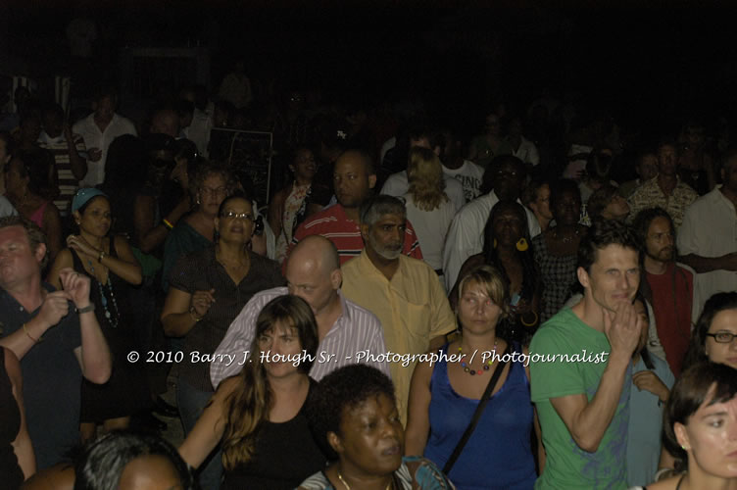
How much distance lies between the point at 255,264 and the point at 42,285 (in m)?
1.32

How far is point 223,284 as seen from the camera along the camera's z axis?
16.8 feet

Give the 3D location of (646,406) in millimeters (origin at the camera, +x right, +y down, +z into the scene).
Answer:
(1256, 729, 3910)

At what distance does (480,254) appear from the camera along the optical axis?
6273 mm

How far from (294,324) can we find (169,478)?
130cm

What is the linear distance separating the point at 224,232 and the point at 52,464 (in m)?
1.71

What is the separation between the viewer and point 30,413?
4051 mm

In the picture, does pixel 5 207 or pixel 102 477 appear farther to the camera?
pixel 5 207

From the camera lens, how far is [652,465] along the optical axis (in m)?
3.95

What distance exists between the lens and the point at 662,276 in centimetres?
567

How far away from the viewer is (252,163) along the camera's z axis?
9148mm

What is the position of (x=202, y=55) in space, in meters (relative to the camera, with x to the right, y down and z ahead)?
(-2.76, -3.15, 14.37)

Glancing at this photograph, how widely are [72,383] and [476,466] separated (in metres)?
1.98

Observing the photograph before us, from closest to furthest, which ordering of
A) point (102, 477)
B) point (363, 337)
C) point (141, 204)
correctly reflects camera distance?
point (102, 477)
point (363, 337)
point (141, 204)

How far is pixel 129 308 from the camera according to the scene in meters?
5.60

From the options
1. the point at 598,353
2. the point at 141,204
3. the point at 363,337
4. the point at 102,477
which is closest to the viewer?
the point at 102,477

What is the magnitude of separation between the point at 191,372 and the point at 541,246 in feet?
9.92

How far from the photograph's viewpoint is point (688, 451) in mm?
2865

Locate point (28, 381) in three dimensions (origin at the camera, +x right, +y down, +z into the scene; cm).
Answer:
(-160, 64, 406)

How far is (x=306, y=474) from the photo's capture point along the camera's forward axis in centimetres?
356

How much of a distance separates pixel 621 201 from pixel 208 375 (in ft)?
14.0

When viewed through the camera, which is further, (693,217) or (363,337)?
(693,217)
